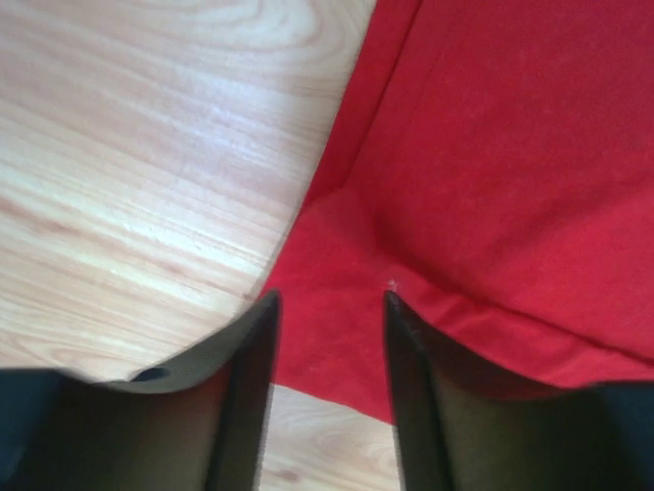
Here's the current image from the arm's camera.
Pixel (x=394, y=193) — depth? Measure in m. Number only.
0.178
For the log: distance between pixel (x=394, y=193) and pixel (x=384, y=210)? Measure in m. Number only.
0.009
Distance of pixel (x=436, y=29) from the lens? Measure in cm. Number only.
14.7
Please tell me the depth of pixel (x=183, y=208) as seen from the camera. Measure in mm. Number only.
182
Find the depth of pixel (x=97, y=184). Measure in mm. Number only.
176
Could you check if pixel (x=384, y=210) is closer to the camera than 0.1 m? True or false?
false
